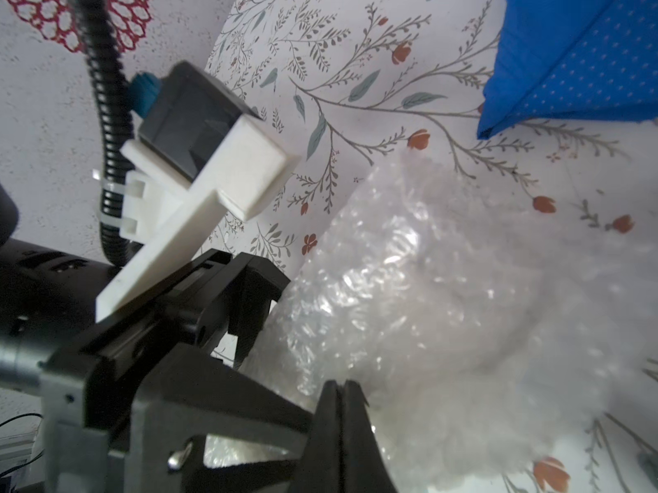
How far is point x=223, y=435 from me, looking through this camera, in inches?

3.5

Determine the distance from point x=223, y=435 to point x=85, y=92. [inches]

22.1

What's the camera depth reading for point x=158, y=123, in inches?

3.8

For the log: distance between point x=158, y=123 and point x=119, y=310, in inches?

2.5

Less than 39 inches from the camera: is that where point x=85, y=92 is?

Yes.

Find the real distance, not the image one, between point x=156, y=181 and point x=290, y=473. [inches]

4.7

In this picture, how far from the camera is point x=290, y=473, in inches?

4.4

